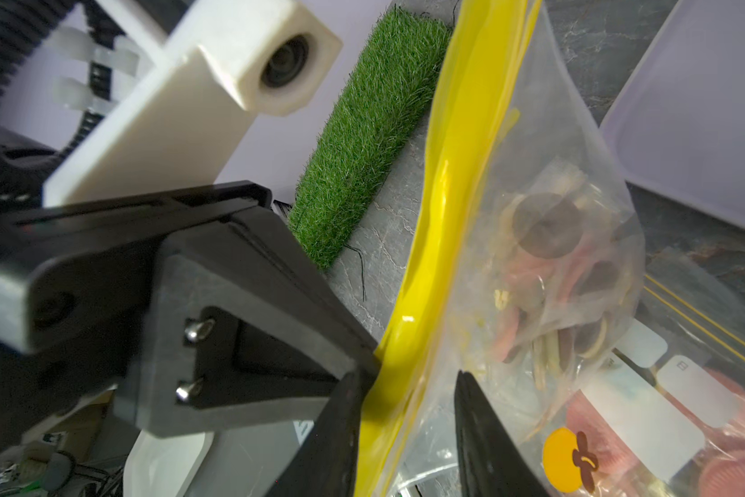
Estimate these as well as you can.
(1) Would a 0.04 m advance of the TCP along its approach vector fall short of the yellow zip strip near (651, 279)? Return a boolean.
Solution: true
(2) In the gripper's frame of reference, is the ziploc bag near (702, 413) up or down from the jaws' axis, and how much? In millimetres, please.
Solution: The gripper's vertical error to the ziploc bag near (702, 413), expressed in its own frame, is 51 mm down.
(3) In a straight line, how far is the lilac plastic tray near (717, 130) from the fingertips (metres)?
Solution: About 0.232 m.
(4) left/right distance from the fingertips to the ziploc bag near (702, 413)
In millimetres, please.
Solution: Estimate: 139 mm right.
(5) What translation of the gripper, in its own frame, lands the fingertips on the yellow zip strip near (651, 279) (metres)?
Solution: It's 0.154 m right, 0.027 m down and 0.092 m forward.
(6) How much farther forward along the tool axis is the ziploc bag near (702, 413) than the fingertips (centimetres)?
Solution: 2.7 cm ahead.
